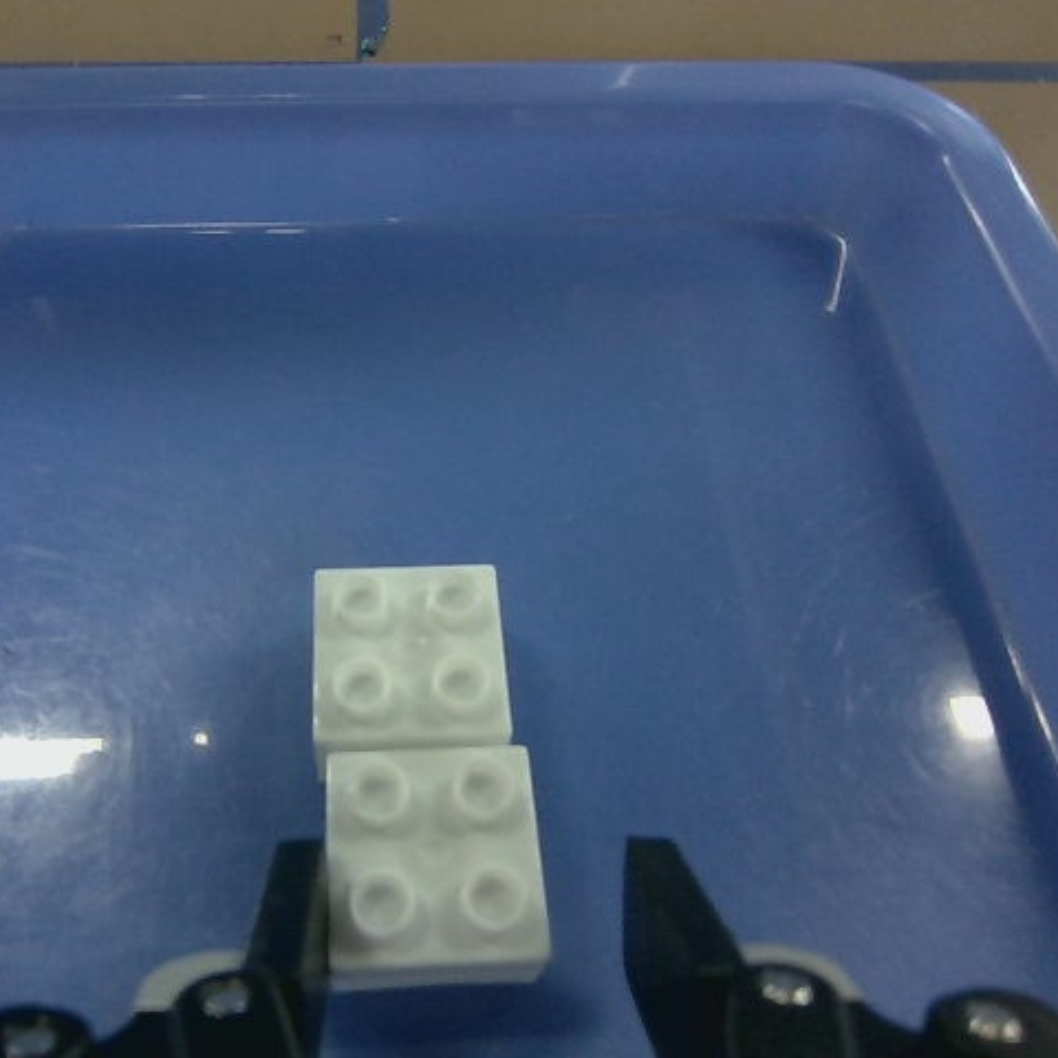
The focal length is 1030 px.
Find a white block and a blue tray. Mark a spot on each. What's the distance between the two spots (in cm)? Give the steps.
White block: at (430, 827), depth ≈ 15.2 cm
Blue tray: at (719, 351), depth ≈ 23.6 cm
Offset in the image plane ≈ 11.0 cm
Depth offset = 23.6 − 15.2 = 8.4 cm
Straight-line distance = √(offset in the image plane² + depth offset²) = √(11.0² + 8.4²) = 13.8 cm
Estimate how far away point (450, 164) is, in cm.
24.9
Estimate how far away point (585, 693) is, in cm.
18.9
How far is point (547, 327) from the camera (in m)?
0.240
